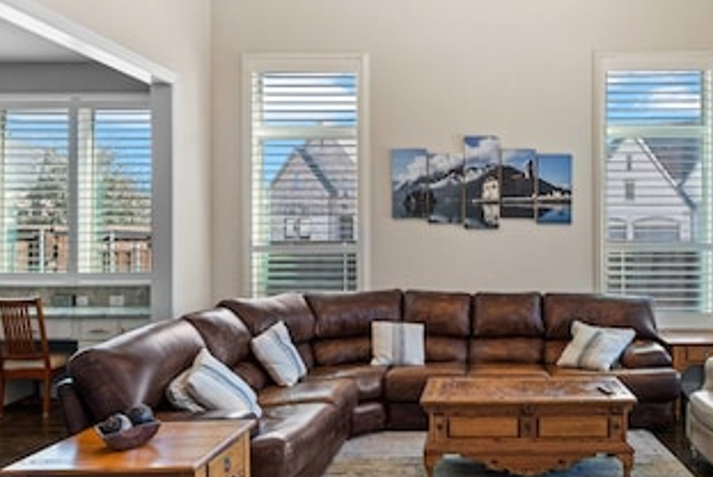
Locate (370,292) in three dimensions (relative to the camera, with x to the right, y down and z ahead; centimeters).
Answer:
(13, 44, 651)

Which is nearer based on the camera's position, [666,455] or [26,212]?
[666,455]

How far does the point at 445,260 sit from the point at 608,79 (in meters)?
2.11

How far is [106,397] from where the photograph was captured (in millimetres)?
3849

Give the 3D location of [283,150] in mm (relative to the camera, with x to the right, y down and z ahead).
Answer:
(-613, -779, 7096)

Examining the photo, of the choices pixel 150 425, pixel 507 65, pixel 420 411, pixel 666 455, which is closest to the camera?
pixel 150 425

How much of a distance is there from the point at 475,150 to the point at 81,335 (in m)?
3.62

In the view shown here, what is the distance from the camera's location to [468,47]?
6.72 meters

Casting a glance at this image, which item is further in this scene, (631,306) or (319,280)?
(319,280)

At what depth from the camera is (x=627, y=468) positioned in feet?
13.8

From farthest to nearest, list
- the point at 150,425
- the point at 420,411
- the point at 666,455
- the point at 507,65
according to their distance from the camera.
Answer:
the point at 507,65, the point at 420,411, the point at 666,455, the point at 150,425

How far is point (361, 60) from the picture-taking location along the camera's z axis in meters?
6.89

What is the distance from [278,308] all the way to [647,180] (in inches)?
128

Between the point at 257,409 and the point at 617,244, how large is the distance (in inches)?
142

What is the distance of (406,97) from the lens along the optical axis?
6.83 m

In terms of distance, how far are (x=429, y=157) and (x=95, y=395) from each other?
3.73 meters

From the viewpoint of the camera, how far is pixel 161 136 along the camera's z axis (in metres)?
6.43

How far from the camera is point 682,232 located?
645cm

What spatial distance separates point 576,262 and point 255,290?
9.21ft

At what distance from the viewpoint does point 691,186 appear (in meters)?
6.43

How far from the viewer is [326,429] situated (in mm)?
4505

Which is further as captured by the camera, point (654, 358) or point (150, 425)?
point (654, 358)

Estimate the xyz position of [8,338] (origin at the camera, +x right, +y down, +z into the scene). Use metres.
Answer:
(-2.66, 0.77, 6.73)
